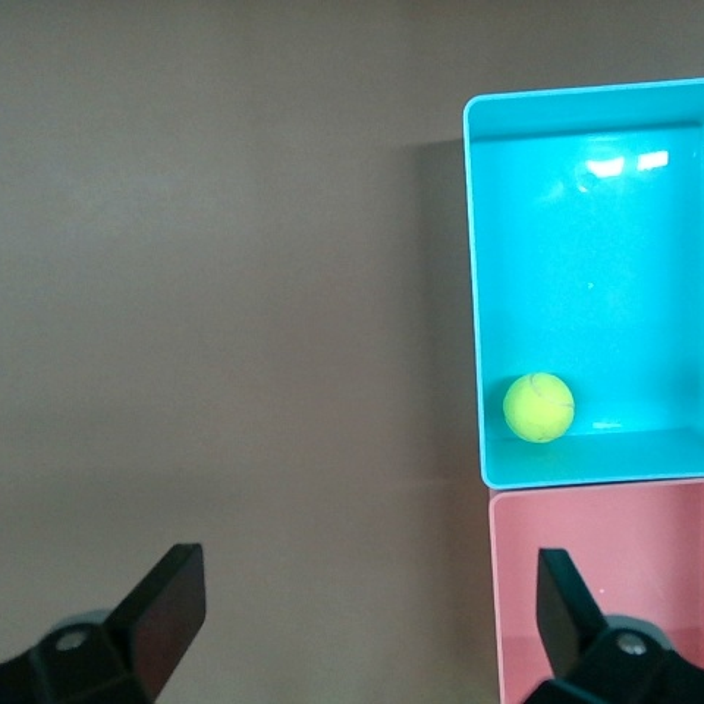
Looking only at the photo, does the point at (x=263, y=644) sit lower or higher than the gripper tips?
The point at (x=263, y=644) is lower in the photo.
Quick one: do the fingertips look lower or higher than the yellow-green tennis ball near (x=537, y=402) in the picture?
In the picture, the fingertips appear lower than the yellow-green tennis ball near (x=537, y=402).
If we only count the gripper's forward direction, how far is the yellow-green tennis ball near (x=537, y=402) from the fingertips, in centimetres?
Estimated 35.2 centimetres.
